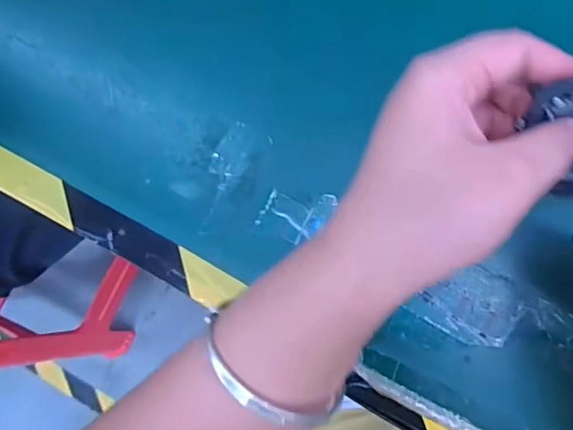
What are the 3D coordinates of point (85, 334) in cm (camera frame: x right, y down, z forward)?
(-34.0, 20.3, 90.9)

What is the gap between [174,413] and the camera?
0.628ft

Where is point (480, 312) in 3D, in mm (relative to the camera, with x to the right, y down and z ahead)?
(101, 50, 234)

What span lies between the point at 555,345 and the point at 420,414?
7.7 cm

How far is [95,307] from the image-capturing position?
3.029 feet

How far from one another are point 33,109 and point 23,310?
2.529 ft

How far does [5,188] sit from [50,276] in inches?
32.39

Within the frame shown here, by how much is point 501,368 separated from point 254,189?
0.158 m

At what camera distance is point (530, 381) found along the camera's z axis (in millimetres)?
227

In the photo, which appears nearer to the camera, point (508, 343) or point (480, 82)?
point (480, 82)

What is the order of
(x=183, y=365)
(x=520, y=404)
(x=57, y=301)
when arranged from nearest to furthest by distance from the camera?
(x=183, y=365), (x=520, y=404), (x=57, y=301)

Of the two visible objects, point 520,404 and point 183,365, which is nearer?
point 183,365

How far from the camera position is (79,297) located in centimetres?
112.9

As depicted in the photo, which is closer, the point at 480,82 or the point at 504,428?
the point at 480,82

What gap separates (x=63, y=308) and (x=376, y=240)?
108.1cm

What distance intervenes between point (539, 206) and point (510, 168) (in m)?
0.107

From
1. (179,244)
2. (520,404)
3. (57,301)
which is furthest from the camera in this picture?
(57,301)

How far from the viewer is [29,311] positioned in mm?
1018

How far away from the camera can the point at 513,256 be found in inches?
9.19

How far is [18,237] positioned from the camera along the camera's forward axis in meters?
0.543

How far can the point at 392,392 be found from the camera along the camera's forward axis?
239 mm

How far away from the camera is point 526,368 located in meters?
0.228

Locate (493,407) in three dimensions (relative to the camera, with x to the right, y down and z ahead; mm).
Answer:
(104, 95, 229)
